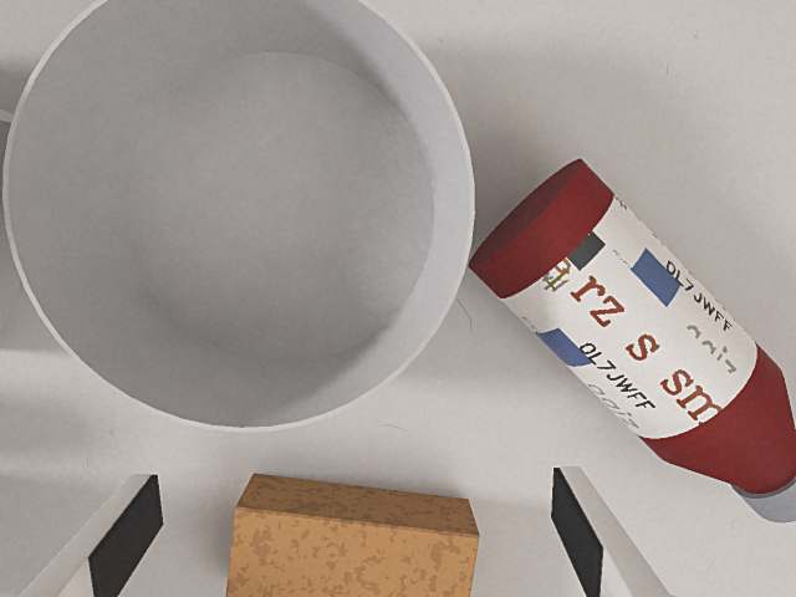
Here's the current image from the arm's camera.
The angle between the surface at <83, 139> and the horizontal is 86°.
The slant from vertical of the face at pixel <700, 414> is 71°.
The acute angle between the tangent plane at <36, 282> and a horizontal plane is 89°.
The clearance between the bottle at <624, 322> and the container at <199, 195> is 0.009 metres.
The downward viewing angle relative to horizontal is 83°.
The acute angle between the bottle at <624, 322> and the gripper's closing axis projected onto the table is 45°.
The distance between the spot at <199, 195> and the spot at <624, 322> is 0.156 metres.
